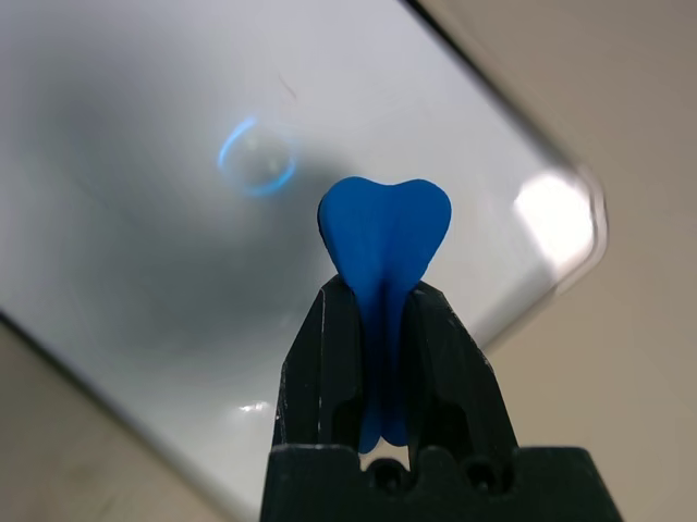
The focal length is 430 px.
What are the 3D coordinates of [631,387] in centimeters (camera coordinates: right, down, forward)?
(13.2, 5.8, 19.3)

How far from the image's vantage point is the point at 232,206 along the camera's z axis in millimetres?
171

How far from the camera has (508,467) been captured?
6.4cm

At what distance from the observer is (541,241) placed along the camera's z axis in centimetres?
16.6

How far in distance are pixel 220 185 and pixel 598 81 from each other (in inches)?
6.36

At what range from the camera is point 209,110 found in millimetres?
165

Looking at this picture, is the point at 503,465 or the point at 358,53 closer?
the point at 503,465

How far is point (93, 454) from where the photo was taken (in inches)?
6.86

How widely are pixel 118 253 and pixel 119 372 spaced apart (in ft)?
0.171

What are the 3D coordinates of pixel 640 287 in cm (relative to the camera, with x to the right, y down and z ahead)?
(13.3, 1.2, 18.9)

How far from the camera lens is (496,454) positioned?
70 mm

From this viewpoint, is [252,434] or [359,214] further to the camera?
[252,434]

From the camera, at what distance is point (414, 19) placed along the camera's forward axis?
0.156 m

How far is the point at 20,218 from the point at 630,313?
26.7cm

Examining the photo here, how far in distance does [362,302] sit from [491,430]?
0.043m

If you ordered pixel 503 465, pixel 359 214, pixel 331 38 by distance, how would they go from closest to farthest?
pixel 503 465
pixel 359 214
pixel 331 38

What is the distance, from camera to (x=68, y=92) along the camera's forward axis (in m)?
0.167

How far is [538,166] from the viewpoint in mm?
162

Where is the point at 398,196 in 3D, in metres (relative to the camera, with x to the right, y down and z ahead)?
(0.014, -0.016, 0.109)

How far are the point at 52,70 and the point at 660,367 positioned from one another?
0.285 metres

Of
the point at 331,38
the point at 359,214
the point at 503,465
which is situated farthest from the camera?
the point at 331,38

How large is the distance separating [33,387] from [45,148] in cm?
9.8

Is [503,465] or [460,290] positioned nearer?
[503,465]
